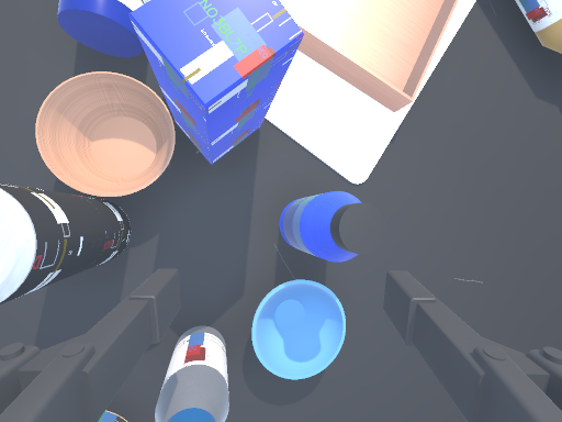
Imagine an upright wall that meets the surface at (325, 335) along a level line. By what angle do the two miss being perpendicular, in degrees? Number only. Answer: 57
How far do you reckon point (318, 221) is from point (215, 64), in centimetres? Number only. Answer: 11
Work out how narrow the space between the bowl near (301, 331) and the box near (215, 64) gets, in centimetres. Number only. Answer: 12
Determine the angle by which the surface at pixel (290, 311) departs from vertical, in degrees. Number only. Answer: 90
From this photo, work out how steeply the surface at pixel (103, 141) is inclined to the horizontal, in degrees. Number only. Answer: 0
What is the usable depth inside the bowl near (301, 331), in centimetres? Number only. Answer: 3
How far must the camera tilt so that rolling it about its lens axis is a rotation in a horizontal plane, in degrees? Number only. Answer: 13
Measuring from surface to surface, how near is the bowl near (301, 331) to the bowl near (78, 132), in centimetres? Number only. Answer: 12
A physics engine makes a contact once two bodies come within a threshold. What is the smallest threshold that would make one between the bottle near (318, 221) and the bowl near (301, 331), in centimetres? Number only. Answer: 2
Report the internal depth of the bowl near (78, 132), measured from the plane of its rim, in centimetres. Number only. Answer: 4
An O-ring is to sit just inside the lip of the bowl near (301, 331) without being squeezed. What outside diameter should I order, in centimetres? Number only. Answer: 8
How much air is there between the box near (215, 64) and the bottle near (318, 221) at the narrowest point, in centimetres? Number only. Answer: 7
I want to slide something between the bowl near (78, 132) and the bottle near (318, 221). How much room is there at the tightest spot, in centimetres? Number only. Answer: 10
